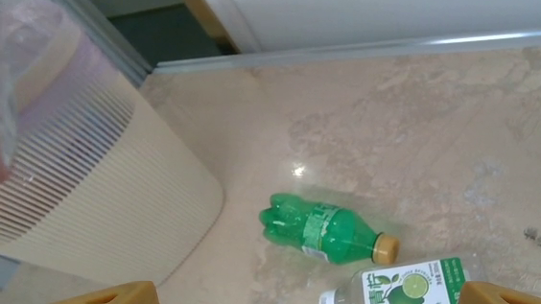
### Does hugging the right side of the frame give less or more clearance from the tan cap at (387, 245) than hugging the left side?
less

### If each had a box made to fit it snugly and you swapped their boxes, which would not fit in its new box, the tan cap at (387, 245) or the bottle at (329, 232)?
the bottle

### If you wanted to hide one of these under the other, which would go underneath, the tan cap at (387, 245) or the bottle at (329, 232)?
the tan cap

